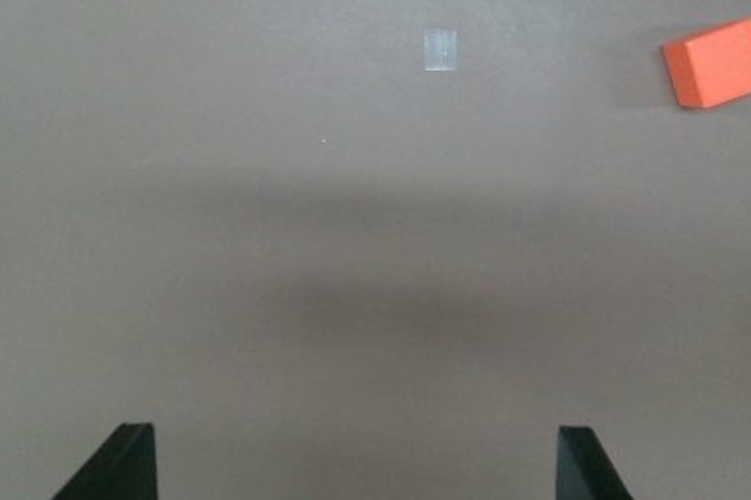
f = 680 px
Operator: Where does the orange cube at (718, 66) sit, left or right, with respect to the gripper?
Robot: Right.
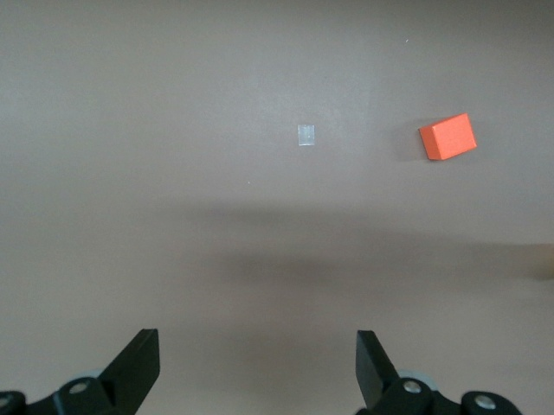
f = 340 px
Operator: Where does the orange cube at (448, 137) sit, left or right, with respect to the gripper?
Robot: Right.
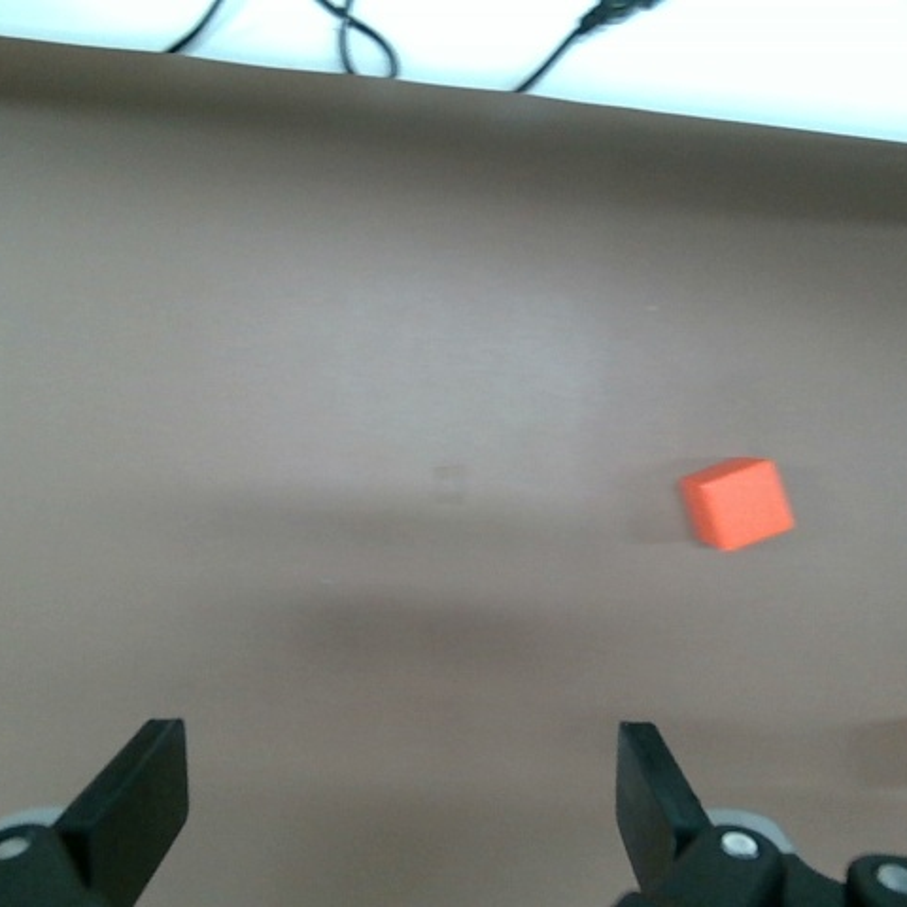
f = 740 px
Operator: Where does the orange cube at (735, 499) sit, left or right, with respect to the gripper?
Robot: Right.
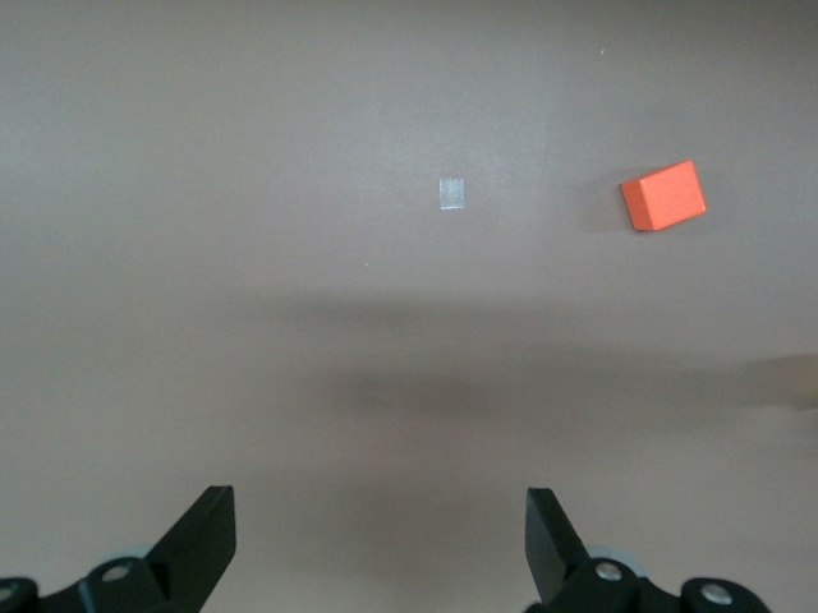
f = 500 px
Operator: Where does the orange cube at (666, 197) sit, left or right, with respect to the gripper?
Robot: Right.
